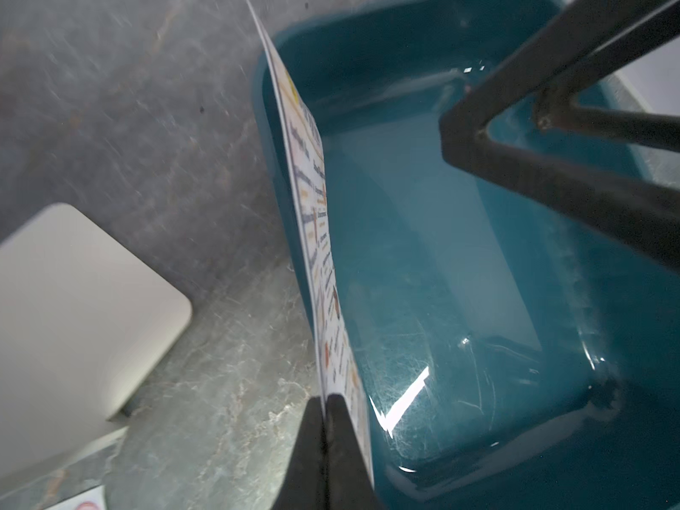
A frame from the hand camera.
The real-world distance between pixel (102, 236) and pixel (152, 283) is approximately 2.4 in.
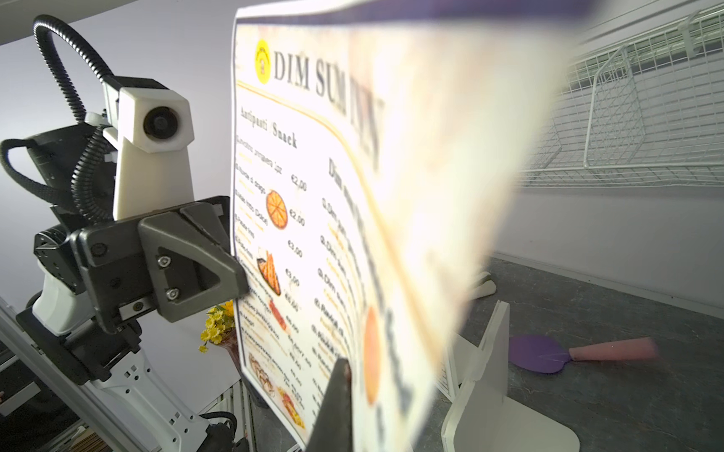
The real-world distance between pixel (105, 262) and pixel (255, 425) is approximately 26.4 in.
